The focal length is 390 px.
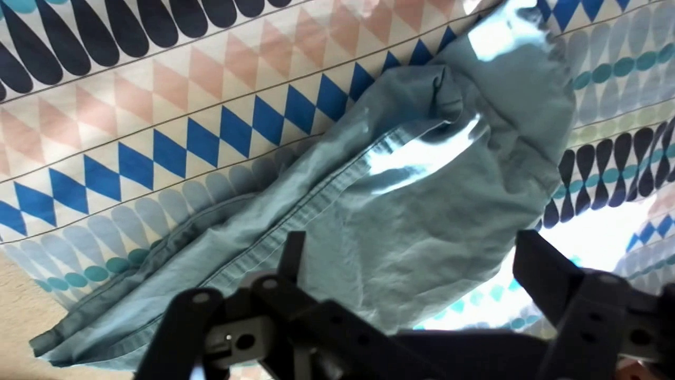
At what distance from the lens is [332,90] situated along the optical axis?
0.28 metres

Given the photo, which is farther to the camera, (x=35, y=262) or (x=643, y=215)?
(x=643, y=215)

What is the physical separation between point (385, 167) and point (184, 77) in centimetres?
15.1

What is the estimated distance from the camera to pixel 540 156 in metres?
0.33

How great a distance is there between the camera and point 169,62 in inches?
9.75

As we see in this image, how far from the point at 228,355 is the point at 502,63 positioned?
283 millimetres

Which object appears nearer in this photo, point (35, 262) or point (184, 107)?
point (184, 107)

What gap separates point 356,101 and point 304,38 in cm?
5.4

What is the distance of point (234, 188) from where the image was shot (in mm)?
305

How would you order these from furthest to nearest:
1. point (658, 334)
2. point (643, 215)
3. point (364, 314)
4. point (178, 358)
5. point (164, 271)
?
point (643, 215) → point (364, 314) → point (164, 271) → point (658, 334) → point (178, 358)

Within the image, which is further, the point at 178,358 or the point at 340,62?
the point at 340,62

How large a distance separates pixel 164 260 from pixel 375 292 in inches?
7.11

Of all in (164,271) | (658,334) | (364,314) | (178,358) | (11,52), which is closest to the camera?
(178,358)

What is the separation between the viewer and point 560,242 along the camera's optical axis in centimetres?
44.8

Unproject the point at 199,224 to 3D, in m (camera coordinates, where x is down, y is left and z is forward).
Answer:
(0.025, 0.112, 0.306)

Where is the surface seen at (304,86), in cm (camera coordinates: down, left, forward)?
(-7.6, 2.6, 27.7)

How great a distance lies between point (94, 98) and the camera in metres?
0.25

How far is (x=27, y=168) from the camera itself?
0.26 meters

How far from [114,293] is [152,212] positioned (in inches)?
3.21

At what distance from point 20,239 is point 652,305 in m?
0.38

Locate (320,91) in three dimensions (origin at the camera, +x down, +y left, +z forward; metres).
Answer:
(-0.074, 0.014, 0.281)

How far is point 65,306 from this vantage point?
342mm

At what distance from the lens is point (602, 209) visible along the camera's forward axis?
1.433ft
